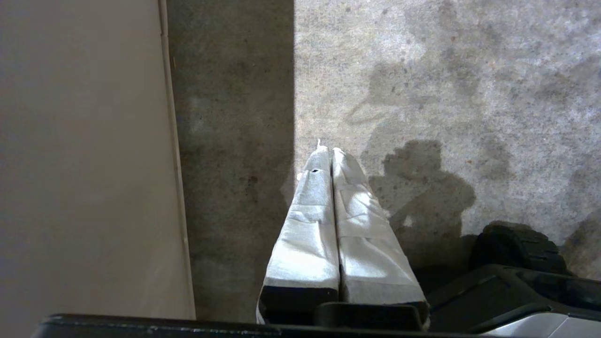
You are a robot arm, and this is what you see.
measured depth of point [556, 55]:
18 inches.
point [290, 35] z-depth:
18 inches.
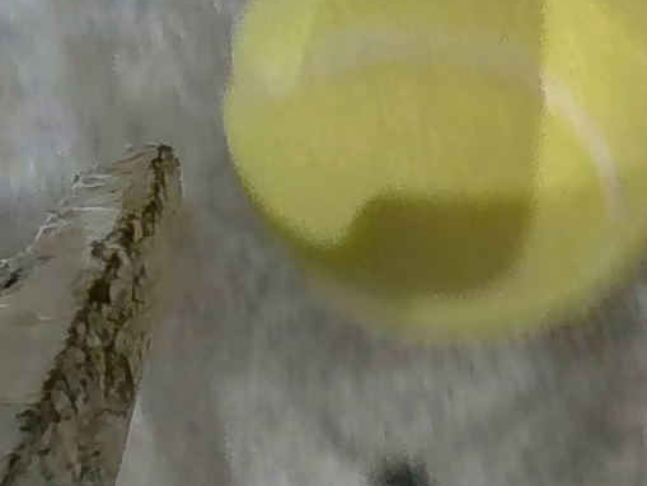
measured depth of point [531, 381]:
7 inches.
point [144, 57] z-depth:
6 inches.
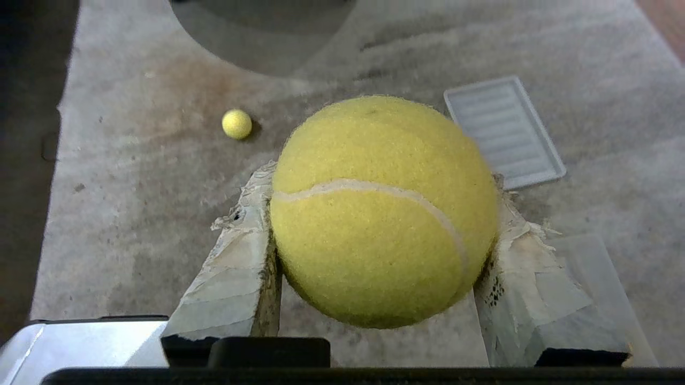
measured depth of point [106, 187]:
32 inches.
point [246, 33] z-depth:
38 inches.
